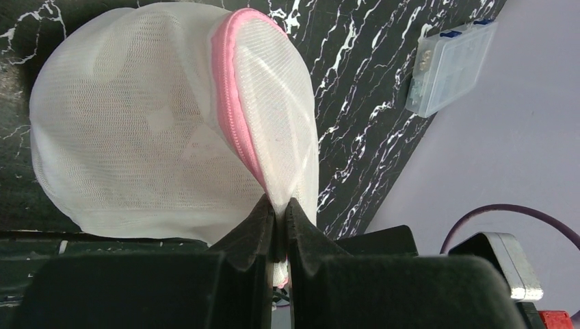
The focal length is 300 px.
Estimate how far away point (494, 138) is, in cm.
64.3
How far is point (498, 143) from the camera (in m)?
0.64
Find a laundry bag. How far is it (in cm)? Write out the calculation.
Location: (174, 125)
Endpoints: (31, 123), (314, 123)
Span in pixels = 314 - 31 = 283 px
True span ≈ 15.4 cm
Distance = focal length × true span / span in pixels = 300 × 15.4 / 283 = 16.3 cm
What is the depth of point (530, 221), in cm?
57.5
